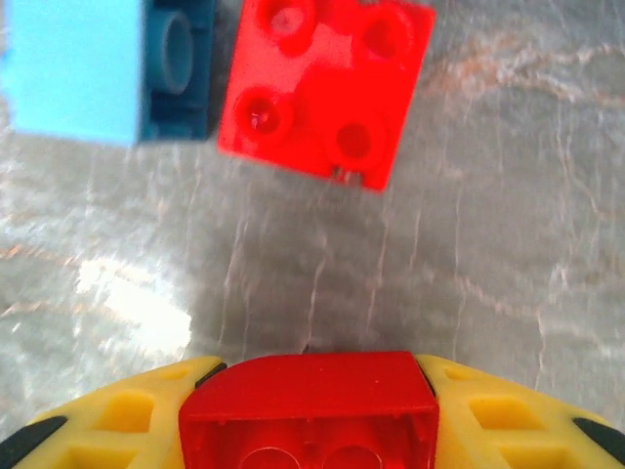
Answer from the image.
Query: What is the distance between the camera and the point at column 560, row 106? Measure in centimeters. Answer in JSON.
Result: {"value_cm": 8.2}
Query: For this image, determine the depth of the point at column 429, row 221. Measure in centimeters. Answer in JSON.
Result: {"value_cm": 8.9}
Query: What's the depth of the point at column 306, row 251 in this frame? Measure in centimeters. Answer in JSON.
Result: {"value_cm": 9.2}
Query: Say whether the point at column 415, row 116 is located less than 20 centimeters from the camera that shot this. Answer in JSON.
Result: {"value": true}
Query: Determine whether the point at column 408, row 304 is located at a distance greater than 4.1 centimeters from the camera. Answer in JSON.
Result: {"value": true}
